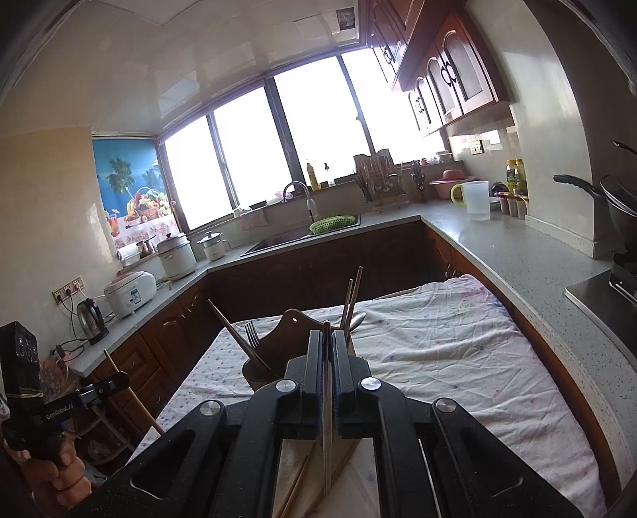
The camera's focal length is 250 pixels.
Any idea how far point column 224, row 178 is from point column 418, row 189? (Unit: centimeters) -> 169
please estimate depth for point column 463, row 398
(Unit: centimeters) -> 29
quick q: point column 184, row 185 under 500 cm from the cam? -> Yes.
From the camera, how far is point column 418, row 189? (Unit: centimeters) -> 153
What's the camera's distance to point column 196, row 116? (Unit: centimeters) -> 182
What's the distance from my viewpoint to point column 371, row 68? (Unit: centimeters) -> 151
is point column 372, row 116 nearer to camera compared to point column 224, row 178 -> Yes.
